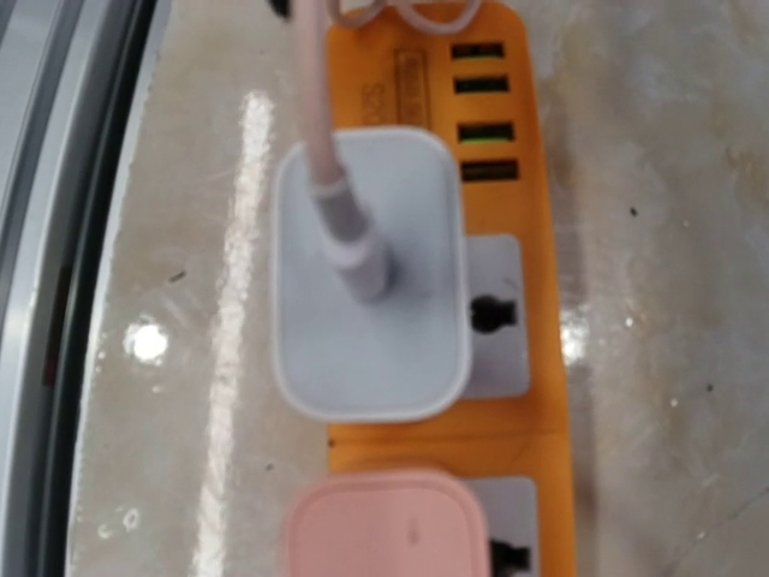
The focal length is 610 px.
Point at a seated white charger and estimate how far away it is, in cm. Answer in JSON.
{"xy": [386, 360], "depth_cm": 8.0}
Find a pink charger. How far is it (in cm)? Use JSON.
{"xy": [393, 523], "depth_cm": 7.6}
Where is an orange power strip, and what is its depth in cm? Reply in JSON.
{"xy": [463, 87], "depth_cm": 13.9}
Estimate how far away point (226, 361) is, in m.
0.16
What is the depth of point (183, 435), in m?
0.15
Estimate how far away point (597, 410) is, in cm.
14.7
